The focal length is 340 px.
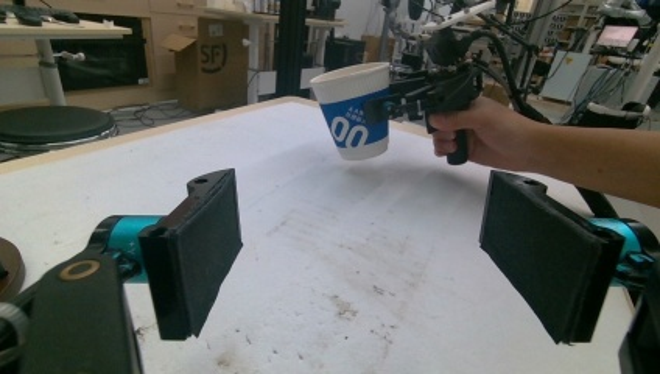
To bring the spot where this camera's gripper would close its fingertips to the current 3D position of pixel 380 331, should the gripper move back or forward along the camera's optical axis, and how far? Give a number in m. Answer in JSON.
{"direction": "forward", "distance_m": 0.088}

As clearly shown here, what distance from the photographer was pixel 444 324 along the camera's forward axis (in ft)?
0.694

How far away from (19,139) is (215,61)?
5.629ft

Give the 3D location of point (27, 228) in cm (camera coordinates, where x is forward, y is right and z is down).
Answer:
(24.5, -22.1, 3.0)

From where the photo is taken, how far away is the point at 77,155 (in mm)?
354

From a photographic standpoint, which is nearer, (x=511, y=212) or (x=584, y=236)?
(x=584, y=236)

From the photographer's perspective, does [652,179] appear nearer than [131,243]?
No

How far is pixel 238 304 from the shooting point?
0.679 ft

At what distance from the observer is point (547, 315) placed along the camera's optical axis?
77mm

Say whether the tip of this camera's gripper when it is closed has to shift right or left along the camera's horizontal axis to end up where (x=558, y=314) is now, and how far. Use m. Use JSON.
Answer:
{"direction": "right", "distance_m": 0.040}

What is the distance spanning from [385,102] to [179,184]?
8.62 inches

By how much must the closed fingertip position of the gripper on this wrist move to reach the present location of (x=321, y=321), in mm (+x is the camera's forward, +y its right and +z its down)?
(89, -15, 74)

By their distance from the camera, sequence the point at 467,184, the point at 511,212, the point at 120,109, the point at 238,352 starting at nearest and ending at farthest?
1. the point at 511,212
2. the point at 238,352
3. the point at 467,184
4. the point at 120,109

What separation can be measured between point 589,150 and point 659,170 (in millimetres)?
56

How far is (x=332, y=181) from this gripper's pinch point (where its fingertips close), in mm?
260

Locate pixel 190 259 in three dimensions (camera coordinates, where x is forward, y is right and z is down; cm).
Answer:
(7.3, -3.0, 1.6)

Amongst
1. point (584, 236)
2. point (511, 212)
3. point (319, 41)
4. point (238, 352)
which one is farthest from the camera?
point (319, 41)

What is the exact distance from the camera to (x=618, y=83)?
8.770ft

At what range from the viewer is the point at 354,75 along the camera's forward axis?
1.102 ft

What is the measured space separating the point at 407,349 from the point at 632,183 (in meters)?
0.288

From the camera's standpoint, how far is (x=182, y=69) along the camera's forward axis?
2.435 meters

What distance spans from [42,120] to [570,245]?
1283 millimetres

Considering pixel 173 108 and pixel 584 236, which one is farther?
pixel 173 108

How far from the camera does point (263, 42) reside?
7.427 feet

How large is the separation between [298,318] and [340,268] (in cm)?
5.5

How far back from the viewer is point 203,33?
226.7 cm

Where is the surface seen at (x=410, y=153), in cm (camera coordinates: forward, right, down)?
(48.1, 11.4, -4.7)
